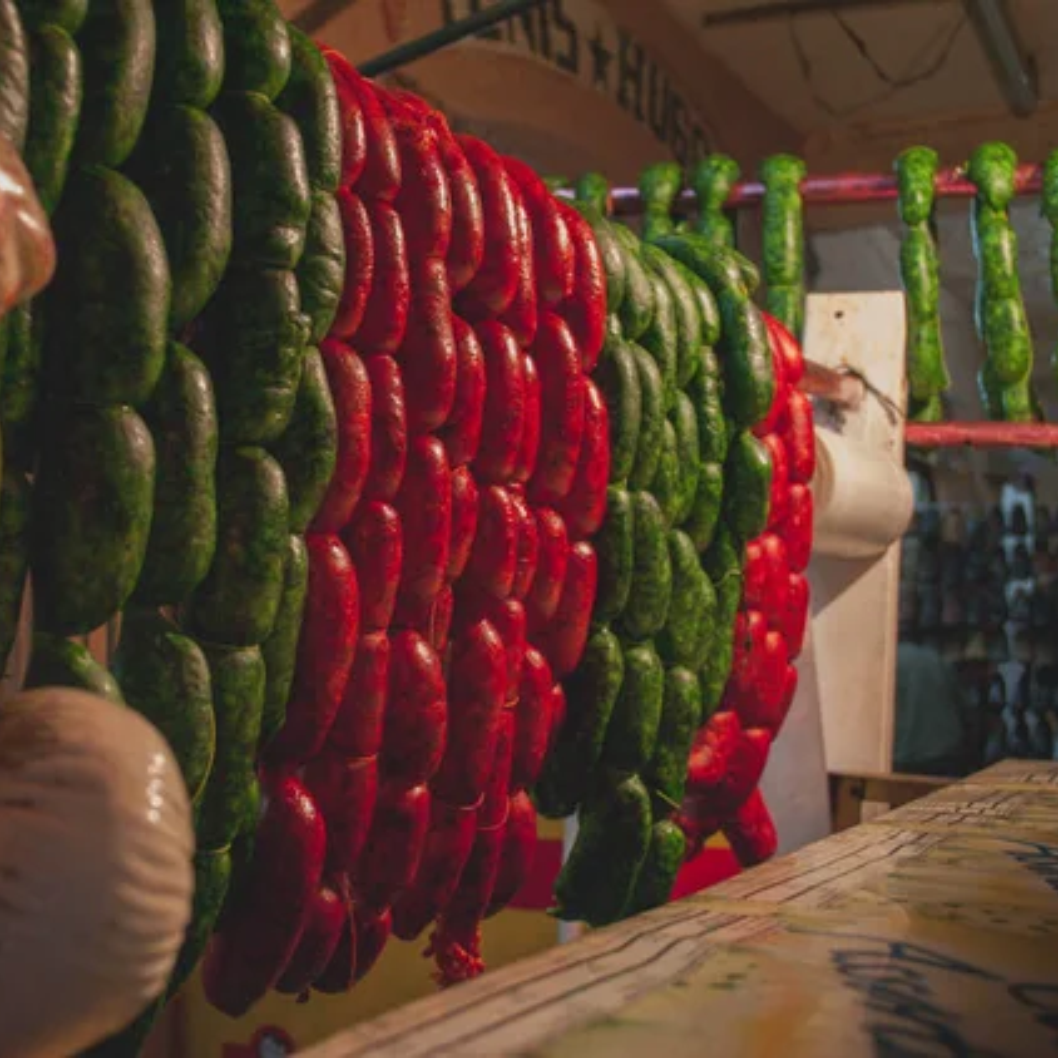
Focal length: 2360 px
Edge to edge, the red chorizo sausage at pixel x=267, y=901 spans 0.04m.
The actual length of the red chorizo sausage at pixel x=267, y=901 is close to 0.13m.
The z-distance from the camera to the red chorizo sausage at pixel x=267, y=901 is 1.28m.
